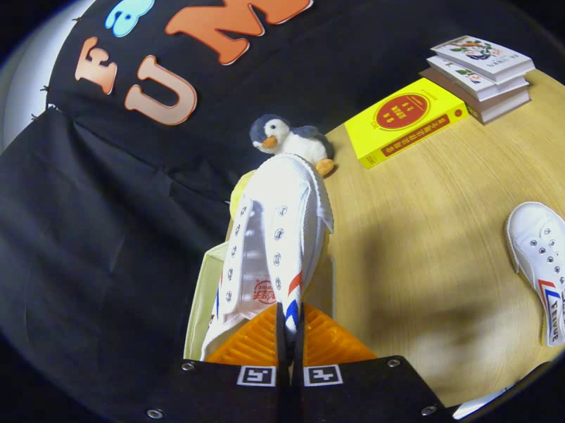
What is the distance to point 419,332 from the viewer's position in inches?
8.69

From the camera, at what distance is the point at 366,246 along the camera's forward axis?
14.57 inches

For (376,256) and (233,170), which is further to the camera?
(233,170)

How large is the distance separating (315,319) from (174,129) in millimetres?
970

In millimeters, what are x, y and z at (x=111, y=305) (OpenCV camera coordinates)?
(-694, 434, 665)

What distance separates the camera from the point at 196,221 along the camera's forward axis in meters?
1.099

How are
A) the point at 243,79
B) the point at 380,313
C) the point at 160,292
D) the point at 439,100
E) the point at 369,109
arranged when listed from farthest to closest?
the point at 160,292 → the point at 243,79 → the point at 369,109 → the point at 439,100 → the point at 380,313

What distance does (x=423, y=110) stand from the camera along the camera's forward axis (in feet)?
1.191

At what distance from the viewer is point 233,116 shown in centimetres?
75.1

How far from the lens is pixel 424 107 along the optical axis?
36.6 centimetres

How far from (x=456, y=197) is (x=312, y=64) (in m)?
0.562

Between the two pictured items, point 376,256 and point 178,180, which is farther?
point 178,180

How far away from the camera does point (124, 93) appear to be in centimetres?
64.4

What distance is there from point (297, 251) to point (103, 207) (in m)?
1.051

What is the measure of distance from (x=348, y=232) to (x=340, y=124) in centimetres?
49.2

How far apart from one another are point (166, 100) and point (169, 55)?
216 millimetres

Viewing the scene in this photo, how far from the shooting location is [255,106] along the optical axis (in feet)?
2.297

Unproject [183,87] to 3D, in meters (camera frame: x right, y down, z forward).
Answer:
(-0.347, -0.489, 0.634)

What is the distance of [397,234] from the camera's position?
335mm

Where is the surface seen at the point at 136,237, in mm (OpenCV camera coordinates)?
(-658, 133, 889)

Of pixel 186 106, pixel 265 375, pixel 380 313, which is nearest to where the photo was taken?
pixel 265 375

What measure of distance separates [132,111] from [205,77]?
405 mm
